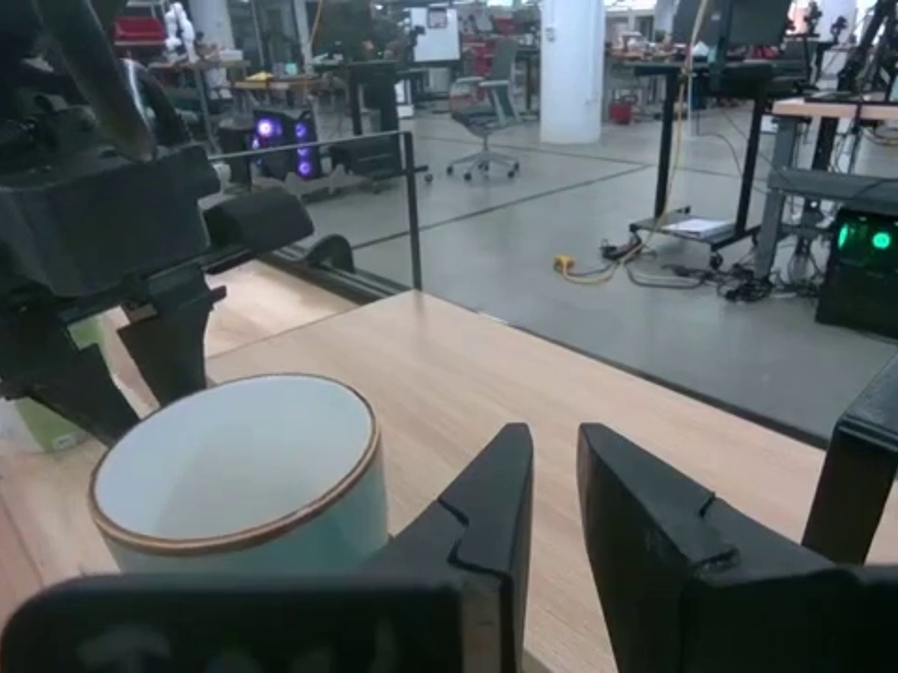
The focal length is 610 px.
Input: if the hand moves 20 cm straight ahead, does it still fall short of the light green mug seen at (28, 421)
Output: Yes
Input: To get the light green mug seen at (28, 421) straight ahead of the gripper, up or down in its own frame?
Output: Down
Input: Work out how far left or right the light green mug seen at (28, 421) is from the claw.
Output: Left: 30.3 cm
